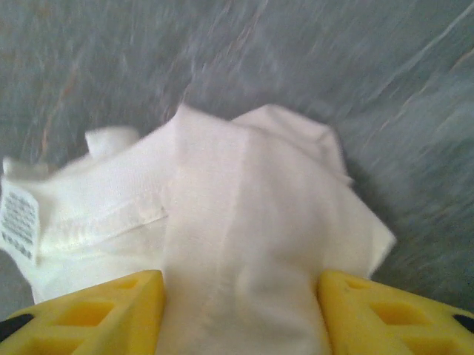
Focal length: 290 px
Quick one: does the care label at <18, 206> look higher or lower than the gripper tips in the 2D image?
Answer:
higher
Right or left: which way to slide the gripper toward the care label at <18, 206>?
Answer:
left
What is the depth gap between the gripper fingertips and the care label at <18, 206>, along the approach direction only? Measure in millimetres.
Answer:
approximately 33 mm
